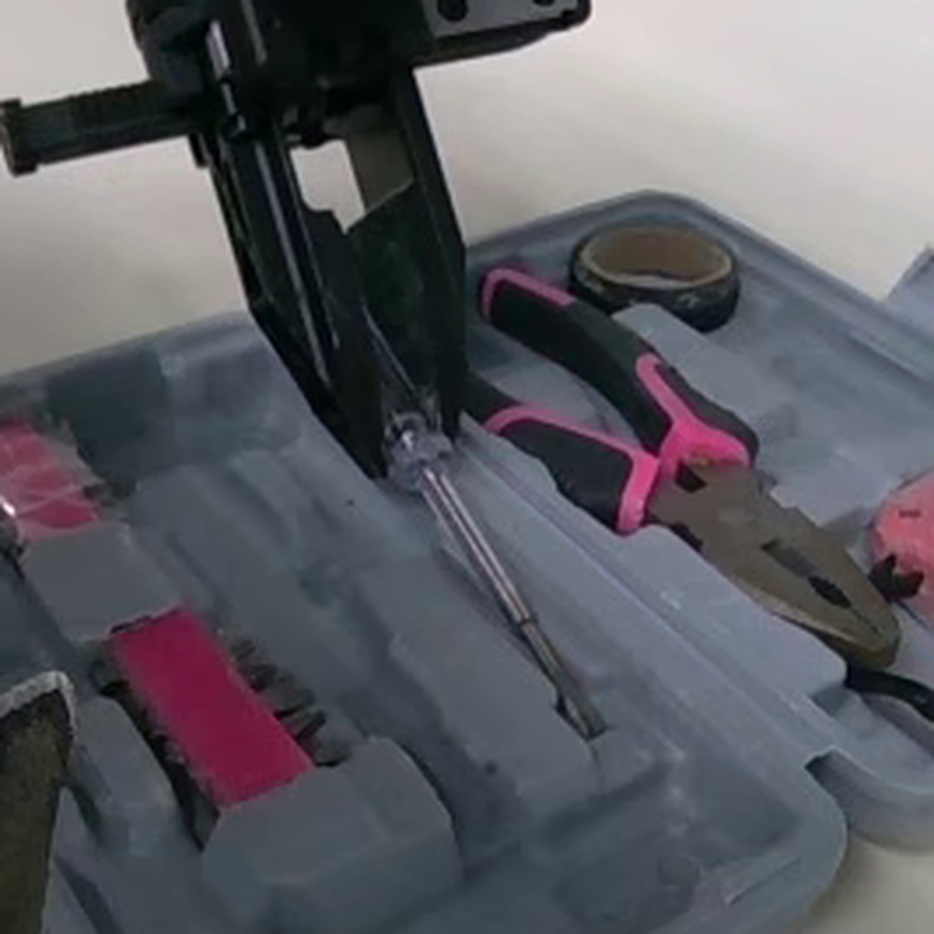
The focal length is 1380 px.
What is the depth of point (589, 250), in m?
0.355
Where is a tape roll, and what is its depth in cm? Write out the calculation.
Location: (652, 267)
Edge pixels: (576, 250), (740, 287)
Size in pixels = √((740 - 576)² + (287 - 250)²) = 168 px
Physical size ≈ 4.3 cm
Depth = focal length · physical size / size in pixels = 1380 · 4.3 / 168 = 35.3 cm
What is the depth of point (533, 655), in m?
0.254
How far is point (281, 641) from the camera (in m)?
0.264
